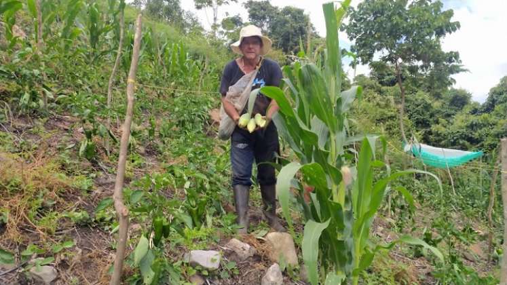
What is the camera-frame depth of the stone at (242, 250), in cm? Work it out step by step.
Opposite edges: (226, 243), (252, 256)
Real size parallel to the image plane ≈ 19.0 cm
Apparent size = sqrt((252 - 226)^2 + (256 - 243)^2) = 29 px
Focal length ≈ 360 px
Distance = focal length * real size / apparent size = 360 * 19.0 / 29 = 235.9 cm
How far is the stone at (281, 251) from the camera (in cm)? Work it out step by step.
Opposite edges: (282, 232), (282, 266)
Real size parallel to the image plane ≈ 23.1 cm
Apparent size = 266 - 232 = 34 px
Distance = focal length * real size / apparent size = 360 * 23.1 / 34 = 244.6 cm
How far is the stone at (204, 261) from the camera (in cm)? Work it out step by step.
Opposite edges: (187, 255), (220, 261)
Real size parallel to the image plane ≈ 19.0 cm
Apparent size = sqrt((220 - 187)^2 + (261 - 255)^2) = 34 px
Distance = focal length * real size / apparent size = 360 * 19.0 / 34 = 201.2 cm
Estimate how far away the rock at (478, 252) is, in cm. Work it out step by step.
Opposite edges: (472, 244), (484, 258)
Real size parallel to the image plane ≈ 21.7 cm
Apparent size = sqrt((484 - 472)^2 + (258 - 244)^2) = 18 px
Distance = focal length * real size / apparent size = 360 * 21.7 / 18 = 434.0 cm
